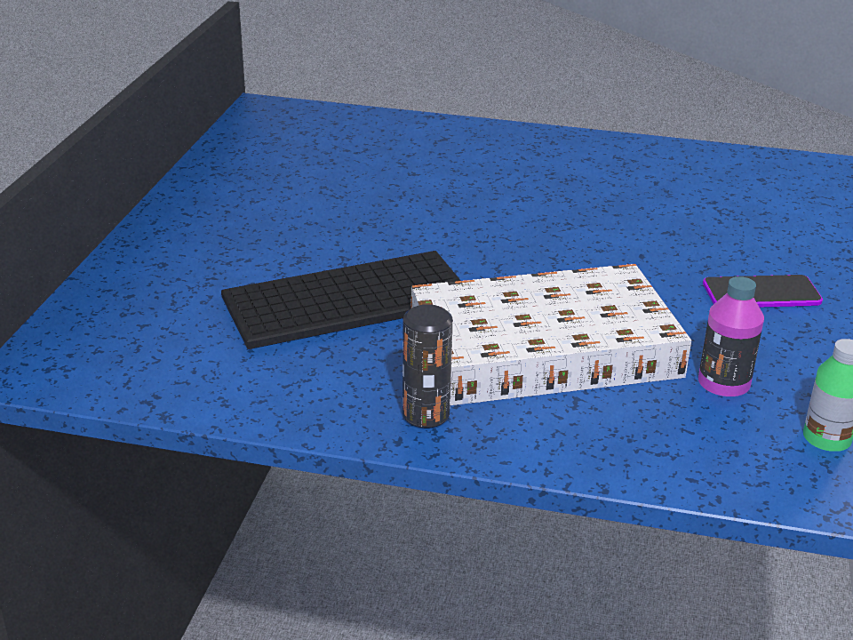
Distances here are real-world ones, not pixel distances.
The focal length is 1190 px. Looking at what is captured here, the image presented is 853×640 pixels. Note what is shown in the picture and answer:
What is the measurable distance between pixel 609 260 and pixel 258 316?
1.635ft

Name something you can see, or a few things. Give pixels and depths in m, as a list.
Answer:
- phone [770, 290]: 1.567 m
- can [426, 365]: 1.267 m

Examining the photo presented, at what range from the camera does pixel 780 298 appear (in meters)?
1.55

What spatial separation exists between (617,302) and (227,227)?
0.59 meters

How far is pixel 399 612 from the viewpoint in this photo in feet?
7.42

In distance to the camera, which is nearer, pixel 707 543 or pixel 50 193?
pixel 50 193

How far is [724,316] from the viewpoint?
133.5 centimetres

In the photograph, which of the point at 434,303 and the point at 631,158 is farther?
the point at 631,158

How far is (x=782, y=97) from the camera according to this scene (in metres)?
4.50

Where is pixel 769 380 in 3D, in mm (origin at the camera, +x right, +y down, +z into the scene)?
(406, 71, 1408)

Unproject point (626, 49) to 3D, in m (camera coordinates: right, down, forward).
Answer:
(0.830, -1.120, 4.920)

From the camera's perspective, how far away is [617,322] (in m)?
1.41

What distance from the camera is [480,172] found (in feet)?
6.15

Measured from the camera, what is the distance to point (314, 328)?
4.798ft

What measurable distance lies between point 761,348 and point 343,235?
0.60 metres

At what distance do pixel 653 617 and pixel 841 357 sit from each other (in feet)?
3.75

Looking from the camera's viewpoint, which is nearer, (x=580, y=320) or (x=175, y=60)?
(x=580, y=320)

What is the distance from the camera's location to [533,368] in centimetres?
135.1
